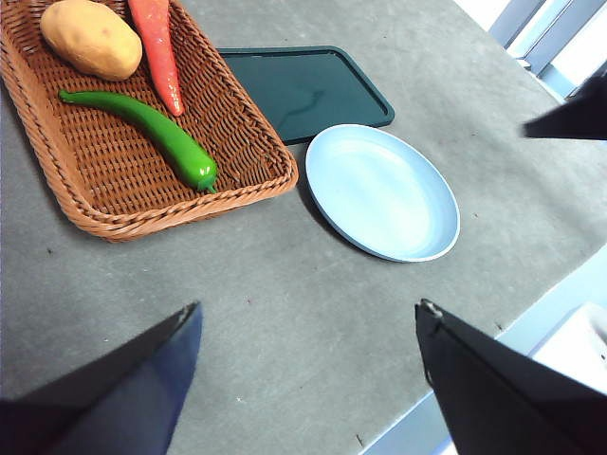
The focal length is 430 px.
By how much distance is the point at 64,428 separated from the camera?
6.9 centimetres

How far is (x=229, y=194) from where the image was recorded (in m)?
0.34

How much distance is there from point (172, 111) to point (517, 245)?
45.7 centimetres

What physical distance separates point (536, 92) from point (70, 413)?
103.4 centimetres

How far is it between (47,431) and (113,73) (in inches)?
16.49

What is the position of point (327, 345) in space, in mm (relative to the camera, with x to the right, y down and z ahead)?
(15, 102, 375)

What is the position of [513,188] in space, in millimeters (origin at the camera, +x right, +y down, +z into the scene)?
(306, -61, 653)

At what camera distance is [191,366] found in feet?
0.39

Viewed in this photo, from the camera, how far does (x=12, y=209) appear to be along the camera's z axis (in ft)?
1.10

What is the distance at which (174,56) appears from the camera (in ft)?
1.52

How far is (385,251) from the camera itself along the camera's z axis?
0.45 meters

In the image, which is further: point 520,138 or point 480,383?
point 520,138

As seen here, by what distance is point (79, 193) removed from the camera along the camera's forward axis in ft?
0.96

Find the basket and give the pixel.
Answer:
[257, 185]

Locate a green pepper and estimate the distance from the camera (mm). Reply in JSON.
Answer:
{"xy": [143, 126], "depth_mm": 396}

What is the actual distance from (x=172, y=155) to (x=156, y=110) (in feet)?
0.27

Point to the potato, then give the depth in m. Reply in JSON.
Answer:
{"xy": [90, 39], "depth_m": 0.385}

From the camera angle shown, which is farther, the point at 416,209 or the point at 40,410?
the point at 416,209

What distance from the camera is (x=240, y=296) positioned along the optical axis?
369 millimetres

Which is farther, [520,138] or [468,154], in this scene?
[520,138]

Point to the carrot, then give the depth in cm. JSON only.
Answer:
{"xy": [156, 52], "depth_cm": 43.1}
